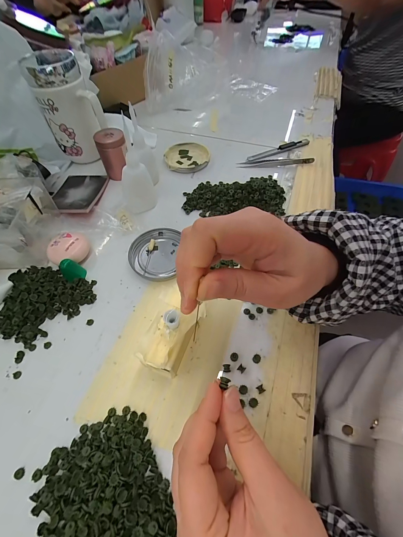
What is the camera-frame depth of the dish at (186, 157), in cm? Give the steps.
Edges: (163, 157), (210, 157)
True size across the line of sight ≈ 8.3 cm
Apparent size = 210 − 163 = 47 px
Focal length ≈ 240 px
Depth = focal length × true size ÷ apparent size = 240 × 8.3 ÷ 47 = 42.4 cm
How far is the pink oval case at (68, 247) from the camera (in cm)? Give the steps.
Edges: (46, 249), (90, 249)
True size across the line of sight ≈ 5.5 cm
Apparent size = 90 − 46 = 44 px
Depth = focal length × true size ÷ apparent size = 240 × 5.5 ÷ 44 = 30.0 cm
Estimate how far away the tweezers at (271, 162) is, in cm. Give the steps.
Edges: (238, 166), (314, 159)
True size across the line of sight ≈ 13.3 cm
Apparent size = √((314 − 238)² + (166 − 159)²) = 76 px
Depth = focal length × true size ÷ apparent size = 240 × 13.3 ÷ 76 = 42.0 cm
